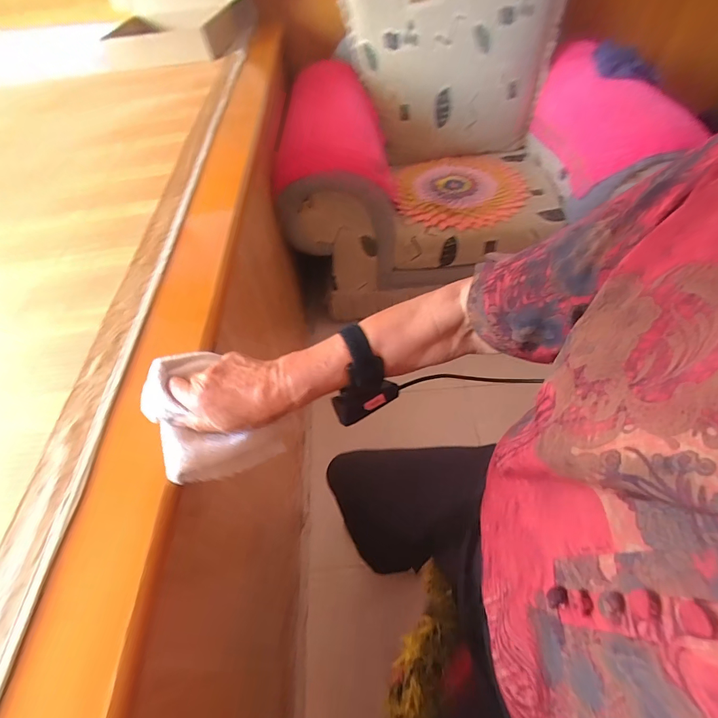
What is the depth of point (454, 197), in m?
1.157
